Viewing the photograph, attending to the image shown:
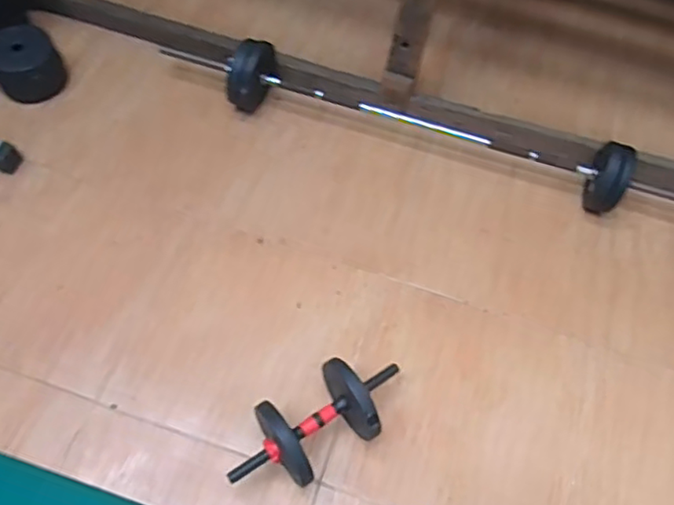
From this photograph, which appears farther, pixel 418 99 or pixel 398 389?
pixel 418 99

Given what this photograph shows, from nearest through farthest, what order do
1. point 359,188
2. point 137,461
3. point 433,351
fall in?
1. point 137,461
2. point 433,351
3. point 359,188

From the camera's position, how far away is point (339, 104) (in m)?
1.660

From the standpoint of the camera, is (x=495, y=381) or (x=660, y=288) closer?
(x=495, y=381)

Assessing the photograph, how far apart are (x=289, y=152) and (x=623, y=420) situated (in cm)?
101.8

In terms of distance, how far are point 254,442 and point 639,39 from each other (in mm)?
1821

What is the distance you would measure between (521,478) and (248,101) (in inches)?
43.54

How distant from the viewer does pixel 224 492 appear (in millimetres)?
1234

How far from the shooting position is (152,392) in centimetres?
132.3

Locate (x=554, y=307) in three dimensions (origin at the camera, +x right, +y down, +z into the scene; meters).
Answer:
(0.512, 0.129, 1.468)

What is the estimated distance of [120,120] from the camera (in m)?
1.661

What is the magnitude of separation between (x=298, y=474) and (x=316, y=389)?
0.650ft

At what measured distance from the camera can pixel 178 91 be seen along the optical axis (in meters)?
1.697

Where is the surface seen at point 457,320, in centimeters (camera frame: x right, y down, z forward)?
(27.7, 15.5, 143.6)

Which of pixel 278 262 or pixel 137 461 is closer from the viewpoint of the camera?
pixel 137 461

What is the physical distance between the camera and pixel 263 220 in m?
1.558

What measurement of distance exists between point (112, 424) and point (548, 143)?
49.23 inches

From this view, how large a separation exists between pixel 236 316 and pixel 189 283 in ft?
0.442

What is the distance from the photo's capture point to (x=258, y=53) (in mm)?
1560

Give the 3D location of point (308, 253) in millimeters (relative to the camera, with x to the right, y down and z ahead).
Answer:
(-69, 2, 1511)

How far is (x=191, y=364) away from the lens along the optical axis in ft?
4.457

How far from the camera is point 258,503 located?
122.6cm

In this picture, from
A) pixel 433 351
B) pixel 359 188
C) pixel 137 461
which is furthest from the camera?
pixel 359 188
